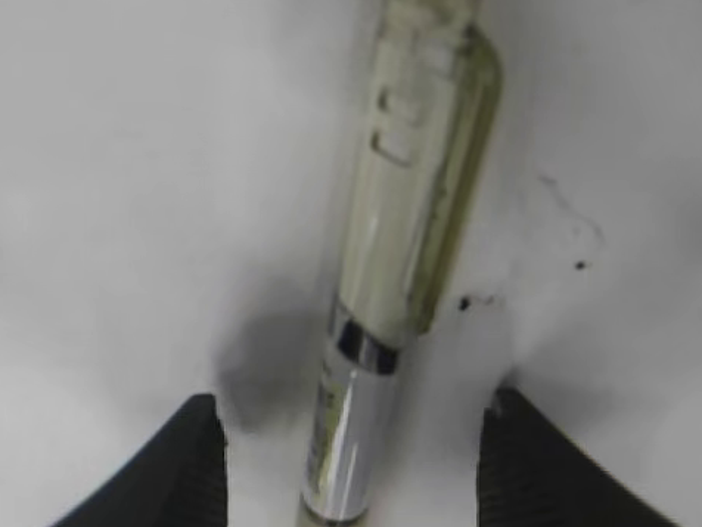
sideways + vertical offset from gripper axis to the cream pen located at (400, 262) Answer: right by 0.7 cm / up by 3.3 cm
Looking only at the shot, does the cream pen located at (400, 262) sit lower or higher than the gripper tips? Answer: higher
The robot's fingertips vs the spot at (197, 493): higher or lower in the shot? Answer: higher
